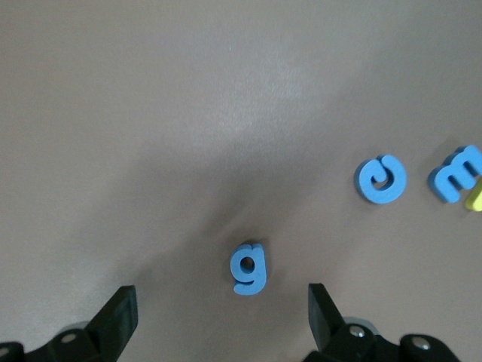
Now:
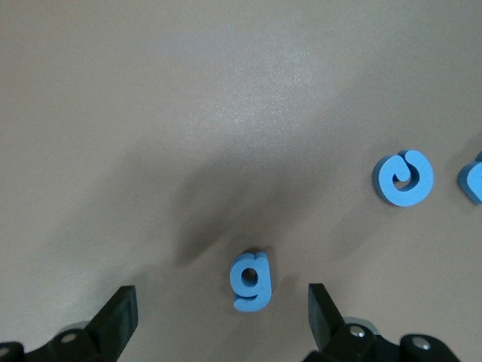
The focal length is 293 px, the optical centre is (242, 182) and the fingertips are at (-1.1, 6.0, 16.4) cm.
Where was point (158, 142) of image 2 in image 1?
[168, 147]
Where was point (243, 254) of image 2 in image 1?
[242, 245]
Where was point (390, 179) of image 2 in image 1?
[369, 180]
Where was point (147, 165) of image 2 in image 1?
[158, 167]
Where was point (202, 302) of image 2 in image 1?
[205, 287]
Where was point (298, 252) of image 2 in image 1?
[290, 243]
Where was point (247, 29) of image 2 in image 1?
[246, 50]
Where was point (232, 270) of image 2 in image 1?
[232, 259]
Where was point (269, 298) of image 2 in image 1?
[264, 283]
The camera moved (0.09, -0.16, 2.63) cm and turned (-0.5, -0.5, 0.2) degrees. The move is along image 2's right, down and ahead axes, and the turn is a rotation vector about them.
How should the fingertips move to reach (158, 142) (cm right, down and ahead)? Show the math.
Same point in image 1: (168, 147)
Lens distortion: small
Without the rotation = (168, 147) rotated by (0.5, 0.5, -0.2) degrees = (171, 145)
Parallax in x = 171 - 158 = 13 px
Pixels from centre = 171 - 242 = -71 px
Depth = (focal length * move right - pixels from centre * move ahead) / parallax = (293 * 0.09 - (-71) * 2.63) / 13 = (26.37 - (-186.73)) / 13 = 213.1 / 13 = 16.4 cm
Right of the camera = (x - centre x) * depth / focal length = (158 - 242) * 16.4 / 293 = -4.7 cm
Down from the camera = (y - centre y) * depth / focal length = (142 - 182) * 16.4 / 293 = -2.2 cm
From the fingertips = (right, down, depth) - fingertips = (-4.7, -2.2, 16.4) - (-1.1, 6.0, 16.4) = (-3.6, -8.2, 0.0) cm
Would the fingertips close on that exact spot? no
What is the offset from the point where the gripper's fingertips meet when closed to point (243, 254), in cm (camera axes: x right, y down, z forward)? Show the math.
Same point in image 1: (242, 245)
Lens distortion: small
Without the rotation = (242, 245) rotated by (0.5, 0.5, -0.2) degrees = (245, 242)
Parallax in y = 242 - 254 = -12 px
Pixels from centre = 242 - 182 = 60 px
Depth = (focal length * move down - pixels from centre * move ahead) / parallax = (293 * (-0.16) - 60 * 2.63) / (-12) = (-46.88 - 157.8) / (-12) = -204.68 / (-12) = 17.1 cm
Right of the camera = (x - centre x) * depth / focal length = (243 - 242) * 17.1 / 293 = 0.1 cm
Down from the camera = (y - centre y) * depth / focal length = (254 - 182) * 17.1 / 293 = 4.2 cm
From the fingertips = (right, down, depth) - fingertips = (0.1, 4.2, 17.1) - (-1.1, 6.0, 16.4) = (1.2, -1.8, 0.7) cm
Would the fingertips close on that exact spot? maybe
